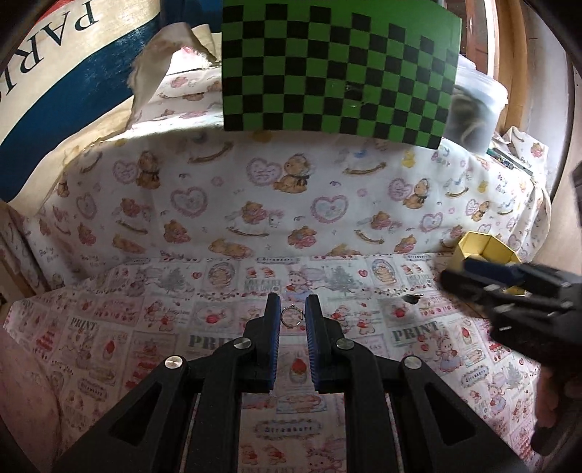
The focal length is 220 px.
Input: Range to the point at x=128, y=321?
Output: 16.5 cm
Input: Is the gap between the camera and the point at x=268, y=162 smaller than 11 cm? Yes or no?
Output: no
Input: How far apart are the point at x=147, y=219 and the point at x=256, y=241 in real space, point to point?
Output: 11.9 cm
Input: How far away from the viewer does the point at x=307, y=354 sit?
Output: 15.9 cm
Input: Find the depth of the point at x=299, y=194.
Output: 19.6 cm
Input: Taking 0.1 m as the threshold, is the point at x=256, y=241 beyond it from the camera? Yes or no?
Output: yes
